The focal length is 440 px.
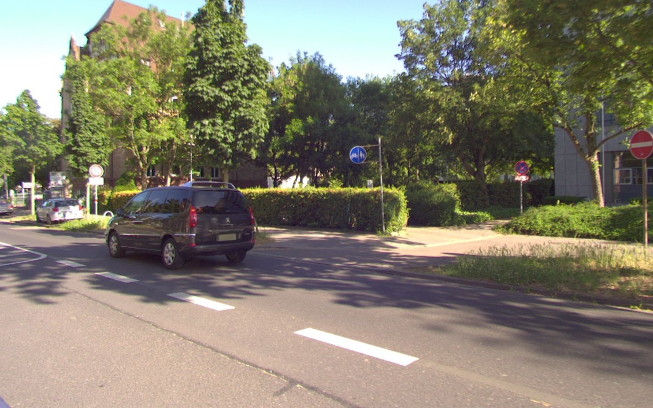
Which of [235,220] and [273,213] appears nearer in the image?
[235,220]

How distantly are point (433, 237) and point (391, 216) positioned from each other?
7.06 ft

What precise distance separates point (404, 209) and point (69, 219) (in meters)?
19.4

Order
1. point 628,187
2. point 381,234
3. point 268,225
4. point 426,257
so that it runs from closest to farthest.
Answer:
point 268,225 < point 426,257 < point 381,234 < point 628,187

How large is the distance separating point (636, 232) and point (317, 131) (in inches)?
922

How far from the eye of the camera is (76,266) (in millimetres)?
9654

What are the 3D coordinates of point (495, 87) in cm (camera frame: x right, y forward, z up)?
(931, 2371, 624)

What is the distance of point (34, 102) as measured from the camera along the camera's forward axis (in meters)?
30.0

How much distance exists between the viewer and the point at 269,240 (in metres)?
9.17

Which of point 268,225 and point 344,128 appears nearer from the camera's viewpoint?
point 268,225

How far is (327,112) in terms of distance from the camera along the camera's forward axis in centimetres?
3485

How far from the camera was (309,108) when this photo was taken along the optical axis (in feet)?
118

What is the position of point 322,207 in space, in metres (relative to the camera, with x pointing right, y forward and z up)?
(-0.14, 17.18, -0.14)

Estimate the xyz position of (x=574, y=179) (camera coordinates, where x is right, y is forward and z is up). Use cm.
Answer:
(1668, 2911, 161)

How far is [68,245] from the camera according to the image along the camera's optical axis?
1469 cm

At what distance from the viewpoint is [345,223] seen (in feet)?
54.5

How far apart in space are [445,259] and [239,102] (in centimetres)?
774

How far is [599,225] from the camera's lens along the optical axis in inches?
636

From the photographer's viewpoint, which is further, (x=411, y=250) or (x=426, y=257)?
(x=411, y=250)

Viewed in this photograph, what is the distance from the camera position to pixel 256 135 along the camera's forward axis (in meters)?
14.1

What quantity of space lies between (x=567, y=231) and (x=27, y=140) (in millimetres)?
31656

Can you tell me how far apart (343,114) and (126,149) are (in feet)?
62.8

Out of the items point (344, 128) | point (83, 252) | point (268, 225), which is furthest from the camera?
point (344, 128)
